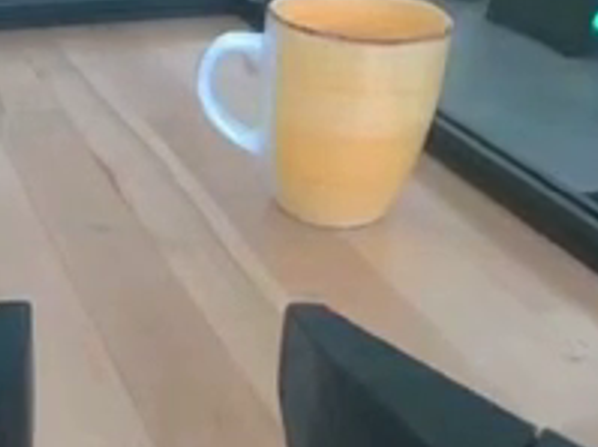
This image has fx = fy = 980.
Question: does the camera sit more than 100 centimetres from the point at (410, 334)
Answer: No.

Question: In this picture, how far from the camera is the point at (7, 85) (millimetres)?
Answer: 654 millimetres.

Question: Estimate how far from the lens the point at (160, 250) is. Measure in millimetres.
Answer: 481 millimetres.

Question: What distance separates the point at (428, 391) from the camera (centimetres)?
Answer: 8.6 centimetres.

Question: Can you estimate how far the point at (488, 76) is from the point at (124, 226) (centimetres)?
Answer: 349.2 centimetres.

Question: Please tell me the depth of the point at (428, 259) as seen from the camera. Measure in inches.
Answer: 20.0 inches.

